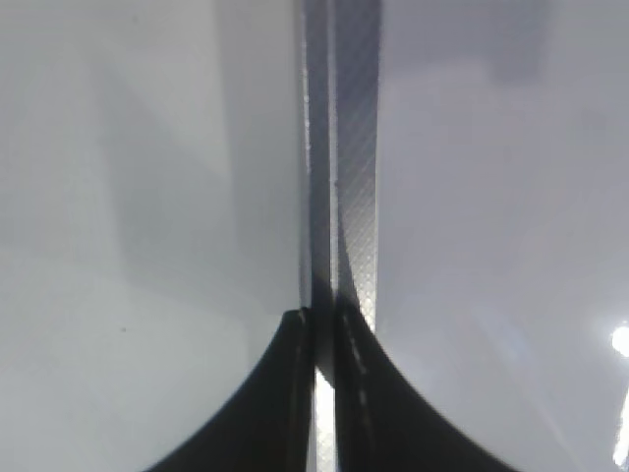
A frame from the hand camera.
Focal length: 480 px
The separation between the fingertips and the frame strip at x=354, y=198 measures 4 centimetres.
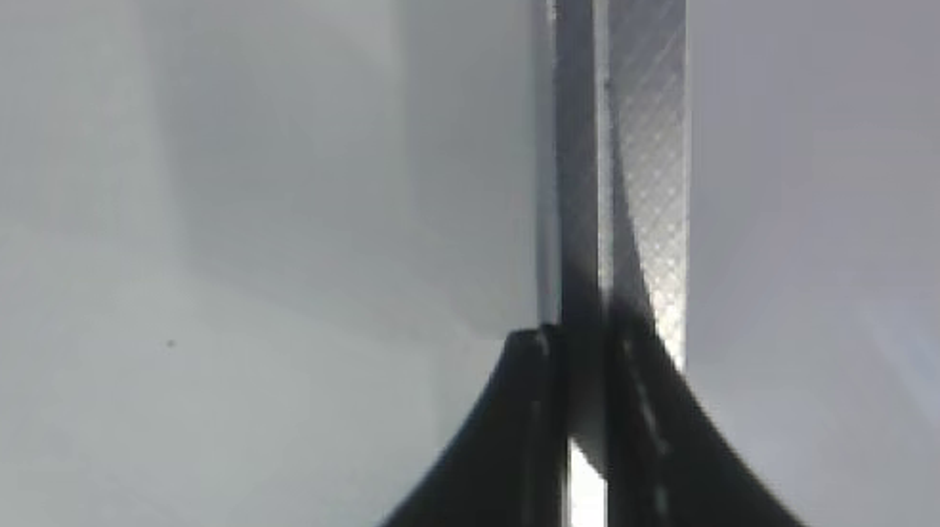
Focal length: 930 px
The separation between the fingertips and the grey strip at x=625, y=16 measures 5 centimetres.
